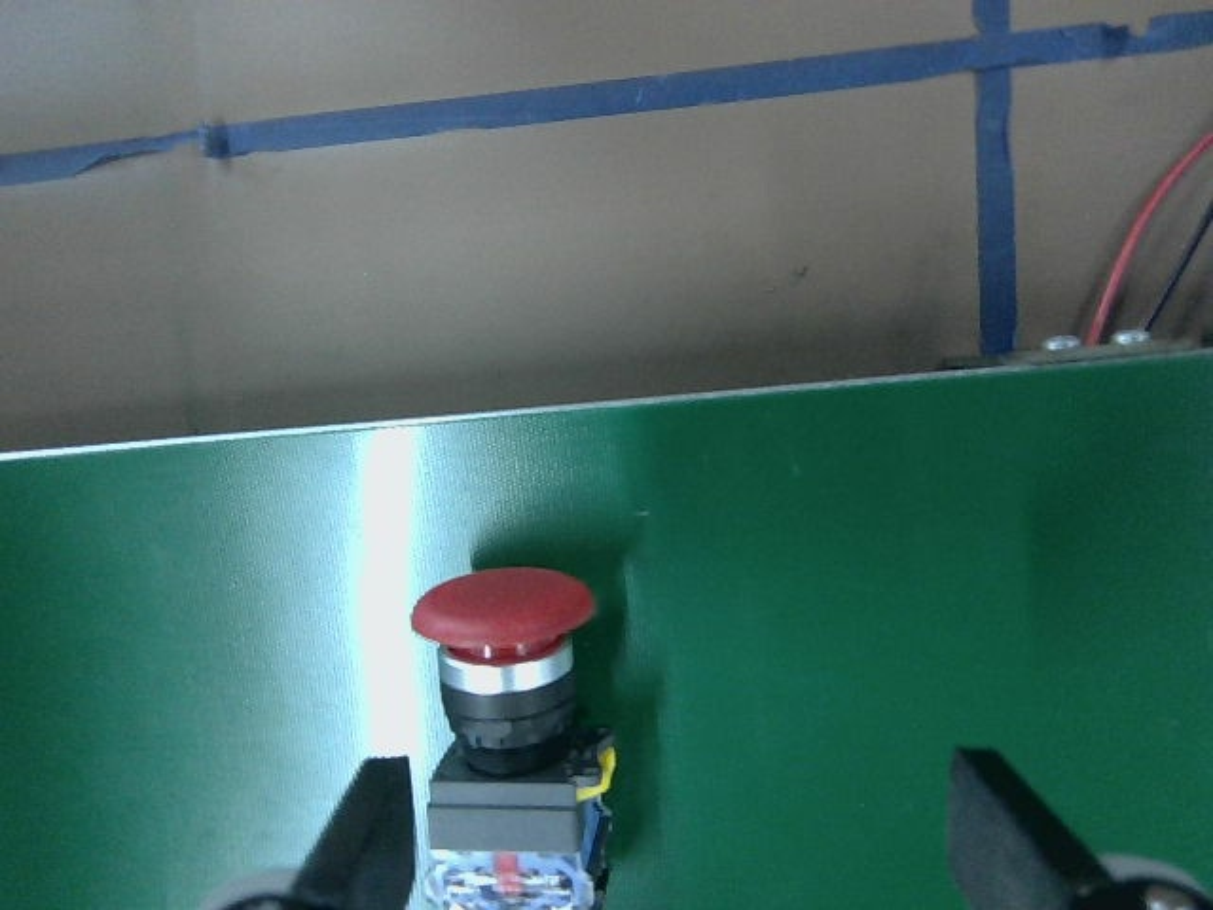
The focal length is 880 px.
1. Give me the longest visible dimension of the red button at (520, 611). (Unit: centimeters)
Looks like 3.8 cm.
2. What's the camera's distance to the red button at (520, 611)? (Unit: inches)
Roughly 7.3 in from the viewpoint.
